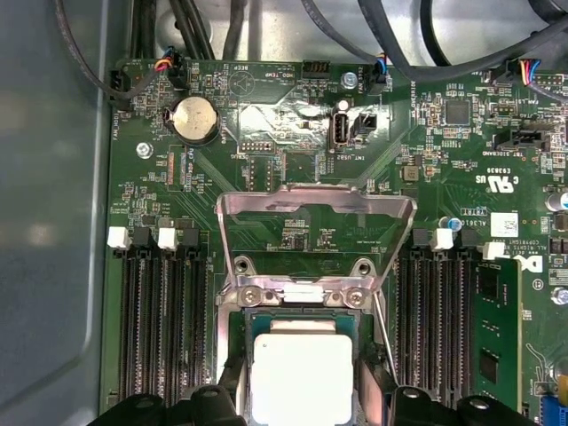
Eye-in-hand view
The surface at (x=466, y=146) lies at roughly 16.6 centimetres from the camera.
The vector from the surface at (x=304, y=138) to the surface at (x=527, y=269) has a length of 12.2 centimetres.
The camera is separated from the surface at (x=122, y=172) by 16.2 centimetres.
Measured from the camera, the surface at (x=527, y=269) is 16.4 centimetres away.
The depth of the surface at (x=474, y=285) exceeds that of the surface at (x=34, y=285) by 3.9 centimetres.
